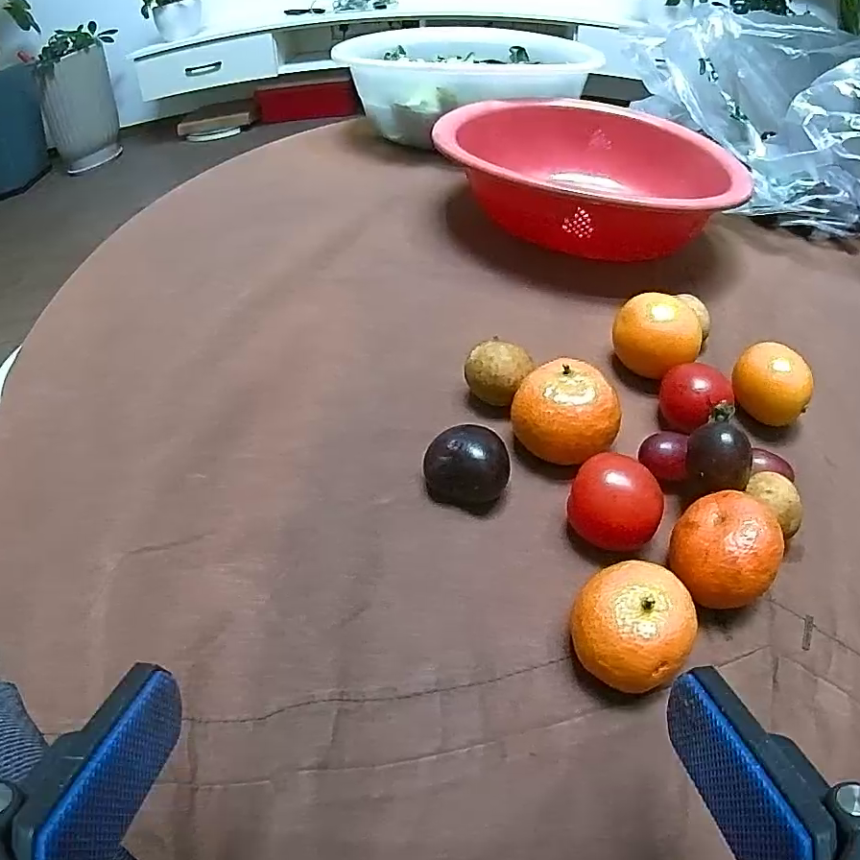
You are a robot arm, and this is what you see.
Is the dark plum more than 2 in in width?

no

Camera-wise, the dark plum or the deeper orange mandarin, which is closer? Use a full sentence.

Weighing the dark plum against the deeper orange mandarin for camera distance, the nearer is the deeper orange mandarin.

The brown cloth and the red tomato: which is further from the camera? Use a full sentence.

Comparing how far the brown cloth and the red tomato are from the camera, the farther is the brown cloth.

